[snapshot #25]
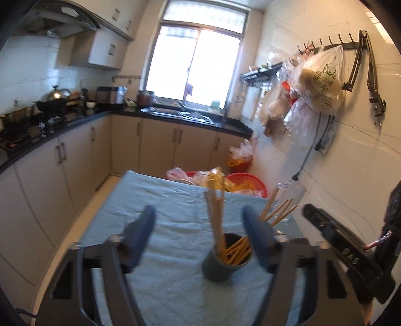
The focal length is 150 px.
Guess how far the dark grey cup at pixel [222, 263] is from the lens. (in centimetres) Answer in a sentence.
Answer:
Its depth is about 23.3cm.
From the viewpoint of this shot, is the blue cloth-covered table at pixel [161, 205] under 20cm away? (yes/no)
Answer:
No.
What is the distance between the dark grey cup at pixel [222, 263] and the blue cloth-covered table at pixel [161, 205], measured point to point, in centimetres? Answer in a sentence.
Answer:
My estimate is 27.7cm.
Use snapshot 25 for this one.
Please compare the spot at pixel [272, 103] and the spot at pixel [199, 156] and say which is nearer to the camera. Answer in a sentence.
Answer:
That would be the spot at pixel [272, 103].
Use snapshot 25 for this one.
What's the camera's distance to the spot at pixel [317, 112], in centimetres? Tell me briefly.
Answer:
Approximately 54.4cm.
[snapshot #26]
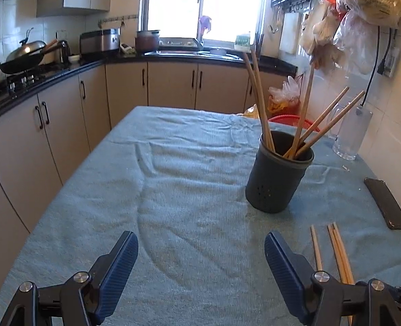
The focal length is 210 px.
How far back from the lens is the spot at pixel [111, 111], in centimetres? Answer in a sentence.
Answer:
The camera is 158.5cm from the spot at pixel [111, 111].
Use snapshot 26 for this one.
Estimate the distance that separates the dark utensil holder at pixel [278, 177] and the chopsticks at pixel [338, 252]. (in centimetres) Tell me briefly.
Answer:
Around 14.6cm, point to point.
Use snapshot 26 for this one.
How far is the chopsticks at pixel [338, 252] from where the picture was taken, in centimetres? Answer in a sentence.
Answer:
The depth is 23.2cm.
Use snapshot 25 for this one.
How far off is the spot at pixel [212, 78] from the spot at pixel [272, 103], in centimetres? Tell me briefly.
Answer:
approx 116.0cm
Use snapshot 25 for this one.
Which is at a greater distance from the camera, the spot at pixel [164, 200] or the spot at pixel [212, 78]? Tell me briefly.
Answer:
Looks like the spot at pixel [212, 78].
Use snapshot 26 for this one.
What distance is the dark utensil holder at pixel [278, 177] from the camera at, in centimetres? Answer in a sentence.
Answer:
Its depth is about 25.8cm.
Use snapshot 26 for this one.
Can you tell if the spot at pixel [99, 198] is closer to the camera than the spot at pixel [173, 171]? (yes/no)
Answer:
Yes.
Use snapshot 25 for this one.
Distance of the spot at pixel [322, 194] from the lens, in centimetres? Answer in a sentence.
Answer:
That's 50.0cm.
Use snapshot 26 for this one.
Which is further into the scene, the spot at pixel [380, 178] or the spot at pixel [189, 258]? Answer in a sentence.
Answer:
That would be the spot at pixel [380, 178].
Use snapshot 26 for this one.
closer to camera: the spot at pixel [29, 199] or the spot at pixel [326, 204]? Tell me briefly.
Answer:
The spot at pixel [326, 204], by the look of it.
